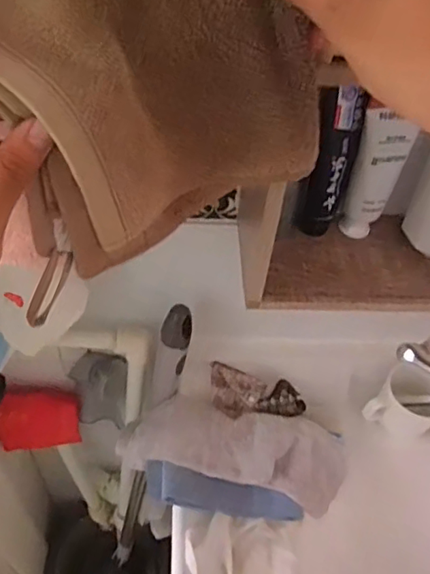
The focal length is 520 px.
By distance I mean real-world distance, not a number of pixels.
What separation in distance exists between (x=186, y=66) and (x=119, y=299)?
422 mm

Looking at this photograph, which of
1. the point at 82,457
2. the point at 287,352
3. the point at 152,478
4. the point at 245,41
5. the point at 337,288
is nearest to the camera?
the point at 245,41

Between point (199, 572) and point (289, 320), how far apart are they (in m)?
0.308

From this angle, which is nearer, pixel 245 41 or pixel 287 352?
pixel 245 41

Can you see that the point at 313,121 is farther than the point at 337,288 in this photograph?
No

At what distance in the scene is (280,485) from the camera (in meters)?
0.654

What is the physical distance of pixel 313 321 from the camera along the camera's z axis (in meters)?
0.708

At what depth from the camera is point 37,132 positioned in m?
0.215

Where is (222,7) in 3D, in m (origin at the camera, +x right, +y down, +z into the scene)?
(0.004, -0.127, 0.226)

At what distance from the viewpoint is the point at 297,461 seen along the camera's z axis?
66.6 centimetres

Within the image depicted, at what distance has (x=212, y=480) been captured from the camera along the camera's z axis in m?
0.645

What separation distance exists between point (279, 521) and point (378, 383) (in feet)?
0.710

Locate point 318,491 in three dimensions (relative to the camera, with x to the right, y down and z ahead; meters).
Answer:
(0.122, 0.245, 0.671)

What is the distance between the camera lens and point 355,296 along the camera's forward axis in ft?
1.581

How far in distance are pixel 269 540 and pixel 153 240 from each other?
18.46 inches

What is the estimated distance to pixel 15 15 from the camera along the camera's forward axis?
0.643 ft

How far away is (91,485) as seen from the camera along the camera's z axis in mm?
1049

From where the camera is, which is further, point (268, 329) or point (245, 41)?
point (268, 329)

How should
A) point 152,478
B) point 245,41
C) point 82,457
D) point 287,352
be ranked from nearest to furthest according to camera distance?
point 245,41 → point 152,478 → point 287,352 → point 82,457

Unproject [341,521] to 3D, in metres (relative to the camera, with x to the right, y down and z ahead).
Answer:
(0.152, 0.284, 0.686)

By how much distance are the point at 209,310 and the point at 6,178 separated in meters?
0.470

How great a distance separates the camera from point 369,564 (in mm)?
651

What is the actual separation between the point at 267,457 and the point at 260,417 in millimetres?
51
